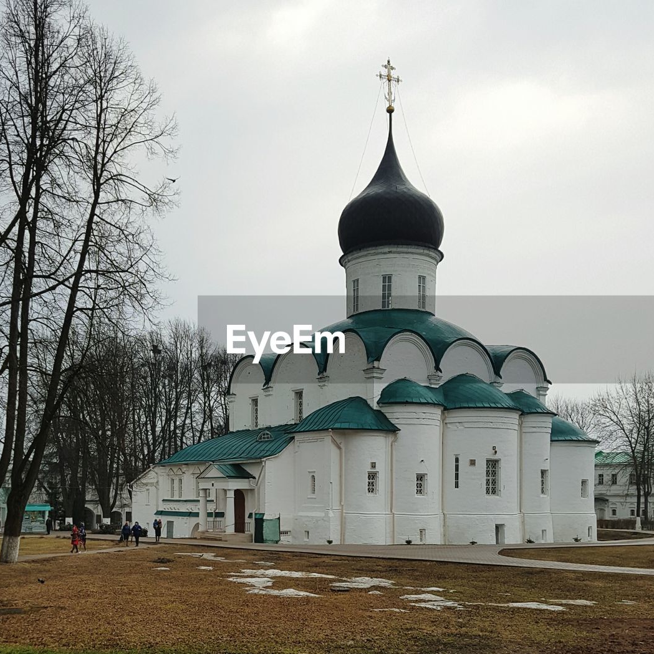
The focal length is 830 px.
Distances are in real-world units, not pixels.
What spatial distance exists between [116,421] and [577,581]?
13170 millimetres

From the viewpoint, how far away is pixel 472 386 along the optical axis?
33164mm

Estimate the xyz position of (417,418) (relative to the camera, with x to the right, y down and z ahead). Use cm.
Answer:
(341, 346, 3139)

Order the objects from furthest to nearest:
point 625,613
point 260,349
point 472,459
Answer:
point 260,349 > point 472,459 > point 625,613

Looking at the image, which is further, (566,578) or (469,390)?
(469,390)

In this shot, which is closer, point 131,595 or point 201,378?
point 131,595

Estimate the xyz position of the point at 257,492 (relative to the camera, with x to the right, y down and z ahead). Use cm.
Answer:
(-278, 660, 3303)

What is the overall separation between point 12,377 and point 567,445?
83.1 feet

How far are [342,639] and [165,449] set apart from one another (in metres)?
40.0

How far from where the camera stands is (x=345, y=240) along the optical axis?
3807 cm

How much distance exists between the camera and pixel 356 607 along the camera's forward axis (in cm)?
1353

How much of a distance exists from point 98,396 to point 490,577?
9978 millimetres

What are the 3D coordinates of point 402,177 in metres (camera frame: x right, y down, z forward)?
(3.41, -6.76, 37.80)

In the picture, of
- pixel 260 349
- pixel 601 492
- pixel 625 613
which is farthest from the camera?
pixel 601 492

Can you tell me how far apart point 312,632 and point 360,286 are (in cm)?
2709

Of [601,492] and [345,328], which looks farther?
[601,492]

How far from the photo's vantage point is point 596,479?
72153mm

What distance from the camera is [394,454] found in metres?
31.2

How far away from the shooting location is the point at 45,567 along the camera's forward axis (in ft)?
61.7

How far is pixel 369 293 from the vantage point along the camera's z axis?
122 ft

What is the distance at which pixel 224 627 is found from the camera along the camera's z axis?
1125 centimetres

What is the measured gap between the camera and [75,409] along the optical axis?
20200mm

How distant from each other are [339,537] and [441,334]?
32.5ft
